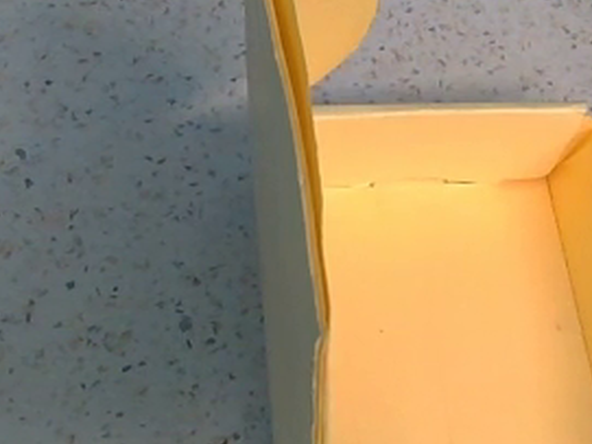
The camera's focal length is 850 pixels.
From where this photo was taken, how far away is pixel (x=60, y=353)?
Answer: The depth is 0.264 m.
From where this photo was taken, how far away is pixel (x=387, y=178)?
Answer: The depth is 0.289 m.
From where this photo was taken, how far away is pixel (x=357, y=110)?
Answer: The depth is 0.257 m.
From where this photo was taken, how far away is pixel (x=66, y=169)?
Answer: The depth is 0.290 m.
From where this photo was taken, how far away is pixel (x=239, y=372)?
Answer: The depth is 0.263 m.
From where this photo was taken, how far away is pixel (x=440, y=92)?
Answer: The depth is 0.311 m.
